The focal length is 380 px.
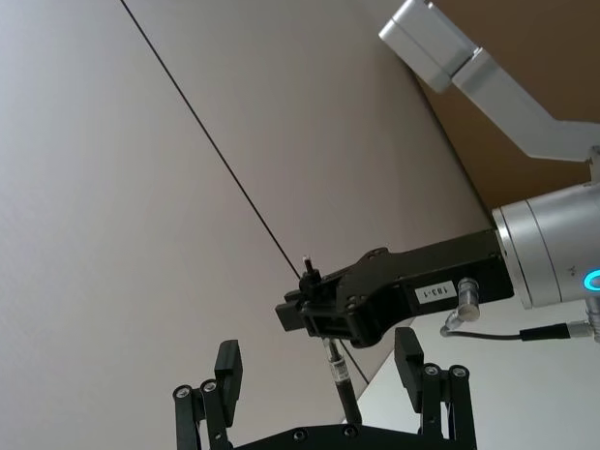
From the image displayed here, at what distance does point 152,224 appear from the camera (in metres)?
0.484

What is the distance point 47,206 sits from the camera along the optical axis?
0.422 metres

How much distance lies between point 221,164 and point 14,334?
0.319 meters

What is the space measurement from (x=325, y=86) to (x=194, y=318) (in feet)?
1.609

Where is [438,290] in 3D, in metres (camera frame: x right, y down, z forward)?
(0.077, 0.036, 0.211)

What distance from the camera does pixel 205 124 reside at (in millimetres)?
563

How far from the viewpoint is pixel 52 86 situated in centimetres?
45.4

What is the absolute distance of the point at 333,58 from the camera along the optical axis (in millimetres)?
758

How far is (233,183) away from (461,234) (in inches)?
22.57

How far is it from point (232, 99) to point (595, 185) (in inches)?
20.43

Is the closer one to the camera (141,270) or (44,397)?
(44,397)

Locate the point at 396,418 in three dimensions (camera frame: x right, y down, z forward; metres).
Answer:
(0.131, 0.264, 0.518)

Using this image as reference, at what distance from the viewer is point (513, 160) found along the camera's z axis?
81.1 cm

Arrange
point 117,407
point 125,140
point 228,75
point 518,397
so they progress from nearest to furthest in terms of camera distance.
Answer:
1. point 117,407
2. point 518,397
3. point 125,140
4. point 228,75

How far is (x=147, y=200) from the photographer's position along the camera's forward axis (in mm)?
488

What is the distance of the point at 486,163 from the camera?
0.858m

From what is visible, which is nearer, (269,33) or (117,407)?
(117,407)

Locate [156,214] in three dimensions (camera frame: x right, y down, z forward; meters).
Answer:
(-0.185, -0.014, 0.490)

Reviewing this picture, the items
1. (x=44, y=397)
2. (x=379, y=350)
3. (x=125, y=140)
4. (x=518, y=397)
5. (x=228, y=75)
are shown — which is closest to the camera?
(x=44, y=397)

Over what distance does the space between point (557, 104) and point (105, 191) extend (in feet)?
2.568

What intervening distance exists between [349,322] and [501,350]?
418mm

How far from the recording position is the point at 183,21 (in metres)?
0.579
